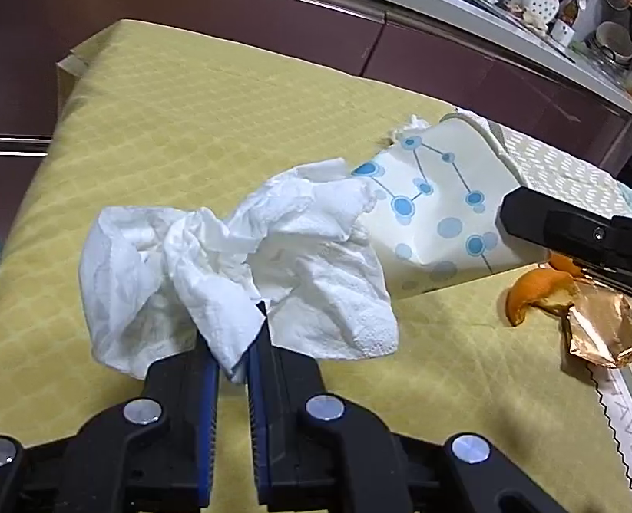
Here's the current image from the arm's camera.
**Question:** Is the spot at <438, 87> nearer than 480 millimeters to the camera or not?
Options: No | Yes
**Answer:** No

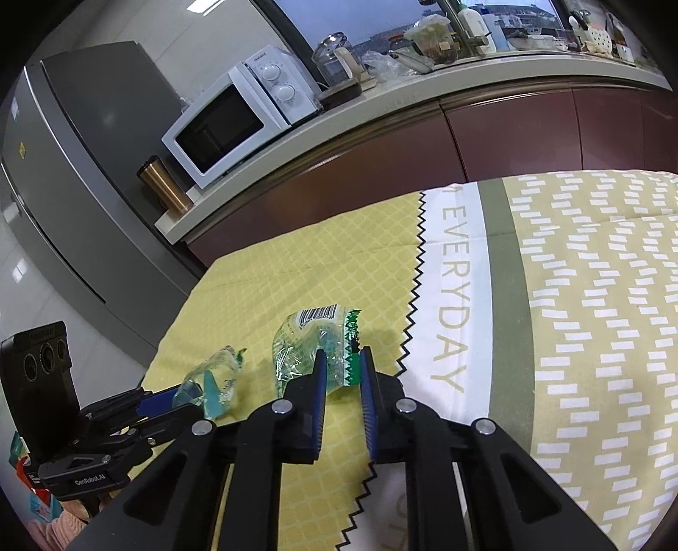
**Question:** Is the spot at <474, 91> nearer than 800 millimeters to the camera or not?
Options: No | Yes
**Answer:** Yes

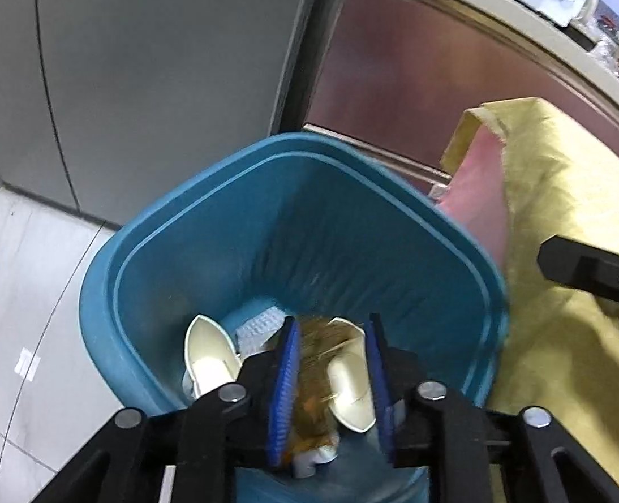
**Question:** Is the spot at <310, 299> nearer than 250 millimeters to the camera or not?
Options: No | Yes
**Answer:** No

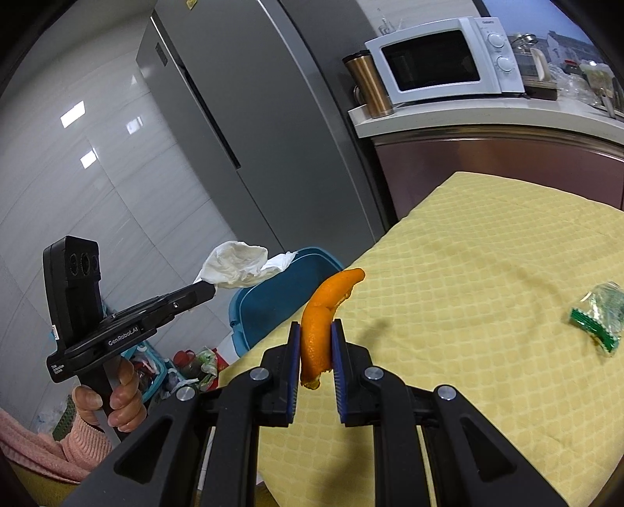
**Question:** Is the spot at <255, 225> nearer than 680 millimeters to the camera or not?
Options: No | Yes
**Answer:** No

